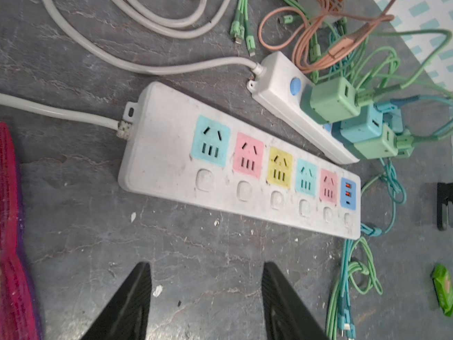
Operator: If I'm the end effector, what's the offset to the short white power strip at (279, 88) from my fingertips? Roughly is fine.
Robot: Right by 3 inches / up by 1 inch / forward by 7 inches
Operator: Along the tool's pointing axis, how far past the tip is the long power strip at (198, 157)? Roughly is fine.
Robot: 4 inches
